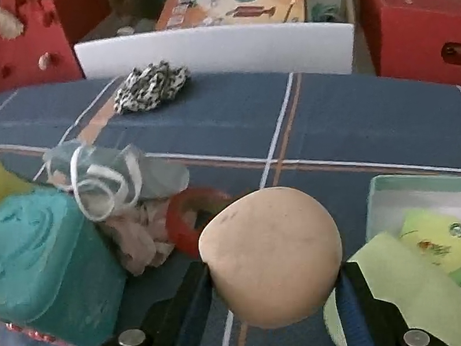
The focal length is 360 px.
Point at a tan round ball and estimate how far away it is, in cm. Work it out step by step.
Position in the image: (270, 256)
Opposite edges: (215, 287), (336, 225)
Apparent size = √((336 - 215)² + (287 - 225)²) = 136 px
Real size ≈ 4.6 cm
Depth = focal length × real size / apparent size = 360 × 4.6 / 136 = 12.2 cm
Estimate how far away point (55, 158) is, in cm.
20.2
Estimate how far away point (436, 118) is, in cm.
32.5
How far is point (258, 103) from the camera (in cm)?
36.0
